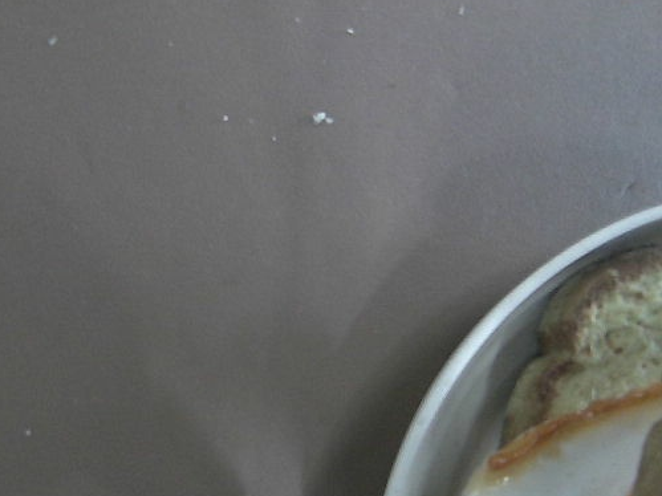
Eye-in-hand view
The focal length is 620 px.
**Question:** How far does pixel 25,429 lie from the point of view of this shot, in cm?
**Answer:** ~15.0 centimetres.

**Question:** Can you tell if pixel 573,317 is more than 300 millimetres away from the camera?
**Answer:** No.

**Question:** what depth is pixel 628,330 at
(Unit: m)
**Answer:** ~0.147 metres.

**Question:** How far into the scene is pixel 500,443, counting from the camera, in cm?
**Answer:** ~16.1 centimetres.

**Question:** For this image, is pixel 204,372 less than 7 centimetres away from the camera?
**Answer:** No.

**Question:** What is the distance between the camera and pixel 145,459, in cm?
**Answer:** ~15.7 centimetres.

